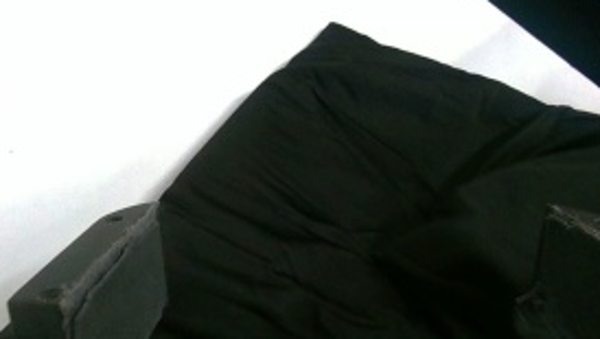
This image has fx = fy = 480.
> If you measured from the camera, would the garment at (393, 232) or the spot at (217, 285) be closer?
the spot at (217, 285)
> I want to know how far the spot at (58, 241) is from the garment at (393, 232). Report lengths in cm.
approx. 12cm
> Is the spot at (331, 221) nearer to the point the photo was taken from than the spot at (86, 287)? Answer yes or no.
no
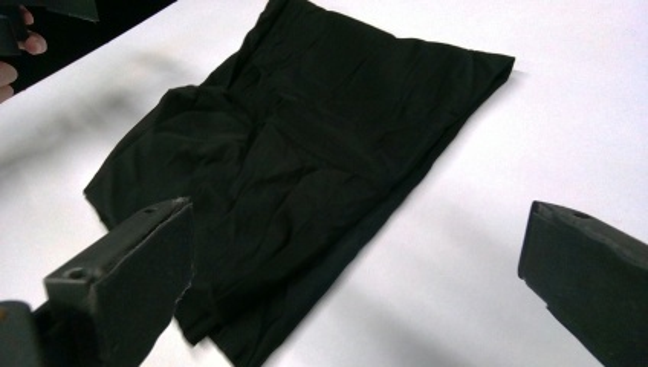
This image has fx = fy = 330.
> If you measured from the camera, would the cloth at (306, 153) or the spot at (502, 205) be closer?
the spot at (502, 205)
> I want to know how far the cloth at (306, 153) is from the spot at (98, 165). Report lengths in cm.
approx. 20cm
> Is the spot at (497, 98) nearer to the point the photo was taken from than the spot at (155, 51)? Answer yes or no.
yes
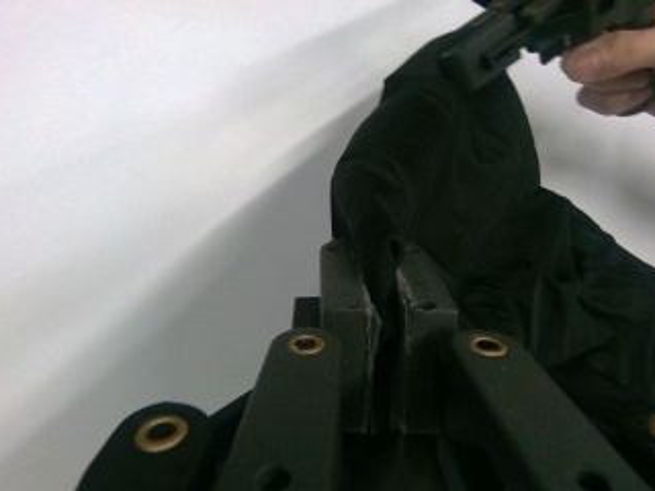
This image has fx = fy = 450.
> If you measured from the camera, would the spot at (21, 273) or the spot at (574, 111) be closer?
the spot at (21, 273)
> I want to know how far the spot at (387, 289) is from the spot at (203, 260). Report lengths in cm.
approx. 12cm
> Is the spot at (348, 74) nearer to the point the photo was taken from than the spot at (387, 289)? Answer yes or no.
no
